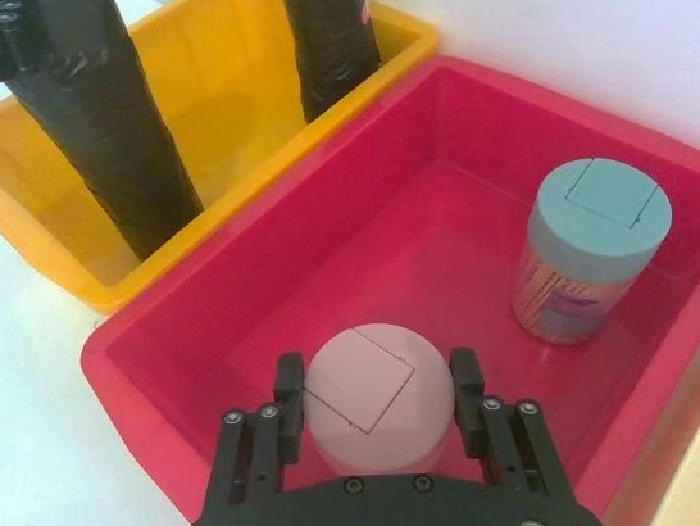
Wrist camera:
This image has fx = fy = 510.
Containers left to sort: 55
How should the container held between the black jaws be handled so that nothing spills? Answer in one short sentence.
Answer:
Keep it upright with a gentle, steady grip and make sure its lid stays closed.
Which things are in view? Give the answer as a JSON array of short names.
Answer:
["red bin", "yellow bin", "container with a pale pink lid", "container with a blue-green lid", "black gripper", "two black-wrapped cylindrical objects"]
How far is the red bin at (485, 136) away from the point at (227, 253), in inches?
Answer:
Best guess: 6.3 in.
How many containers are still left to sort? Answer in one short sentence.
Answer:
There are 55 containers left to sort.
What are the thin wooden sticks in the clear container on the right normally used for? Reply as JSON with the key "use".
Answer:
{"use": "picking food from between teeth or spearing small bites of food"}
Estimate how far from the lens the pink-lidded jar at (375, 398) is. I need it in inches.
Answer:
It's about 6.3 in away.
